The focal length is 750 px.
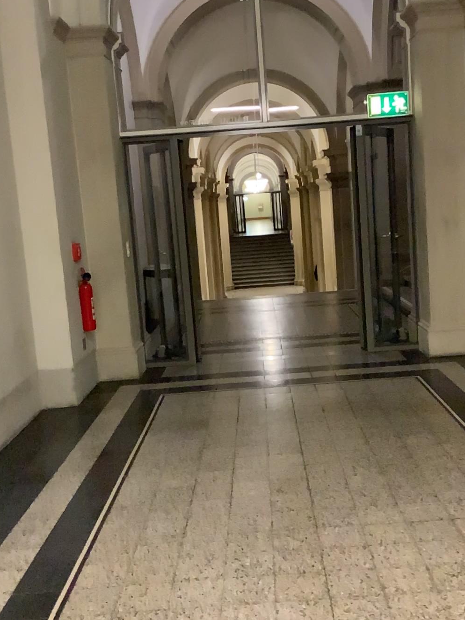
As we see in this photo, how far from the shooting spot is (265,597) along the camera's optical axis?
2811 millimetres

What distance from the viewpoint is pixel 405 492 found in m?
3.65

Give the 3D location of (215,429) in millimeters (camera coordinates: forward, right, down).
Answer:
(4900, -106, 778)

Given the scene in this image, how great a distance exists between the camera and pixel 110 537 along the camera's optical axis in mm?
3413

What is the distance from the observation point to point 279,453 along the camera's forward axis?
14.3 ft

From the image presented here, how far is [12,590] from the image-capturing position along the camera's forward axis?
3021 mm

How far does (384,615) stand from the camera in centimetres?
262

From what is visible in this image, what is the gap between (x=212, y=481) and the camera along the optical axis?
157 inches

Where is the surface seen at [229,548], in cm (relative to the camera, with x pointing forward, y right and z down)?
(322, -1, 102)

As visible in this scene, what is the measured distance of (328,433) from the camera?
15.3ft

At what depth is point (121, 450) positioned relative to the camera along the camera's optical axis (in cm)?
463
